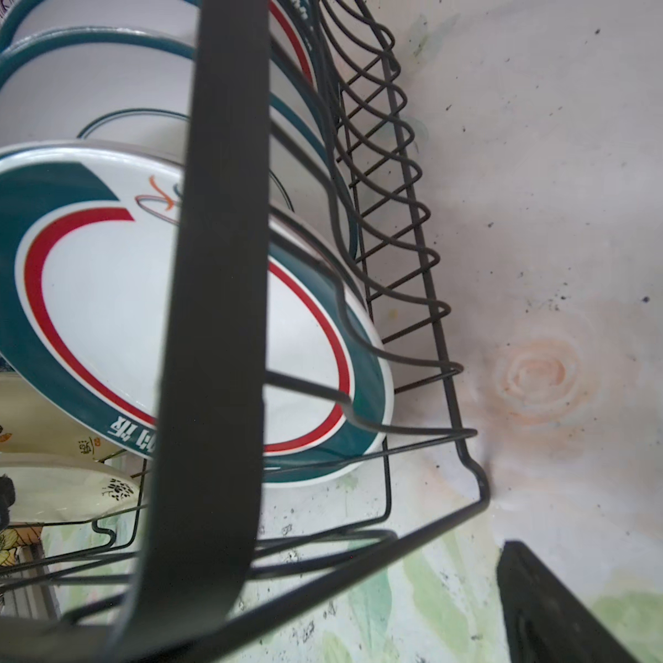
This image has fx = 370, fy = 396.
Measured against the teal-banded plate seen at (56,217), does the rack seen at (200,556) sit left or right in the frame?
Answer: right
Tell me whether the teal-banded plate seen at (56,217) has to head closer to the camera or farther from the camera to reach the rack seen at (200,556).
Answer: closer
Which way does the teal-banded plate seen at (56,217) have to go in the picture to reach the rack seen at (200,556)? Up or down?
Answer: down
